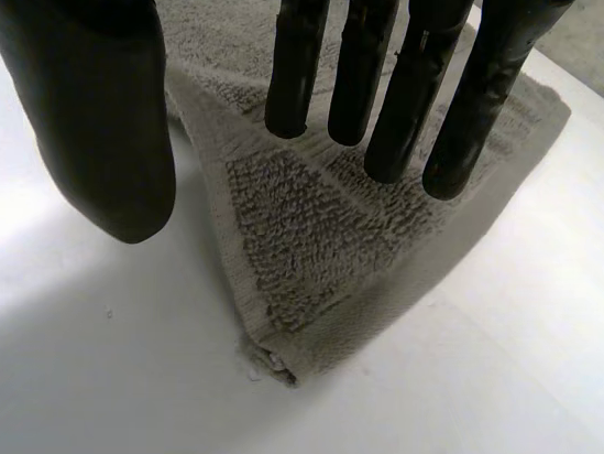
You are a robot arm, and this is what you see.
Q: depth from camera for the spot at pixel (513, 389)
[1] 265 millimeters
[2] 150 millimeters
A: 2
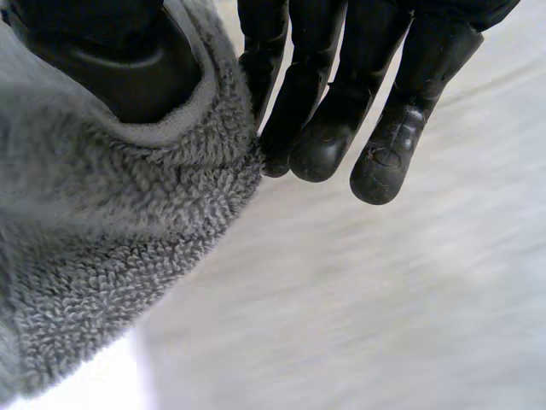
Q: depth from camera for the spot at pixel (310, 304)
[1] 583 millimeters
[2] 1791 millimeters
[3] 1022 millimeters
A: 1
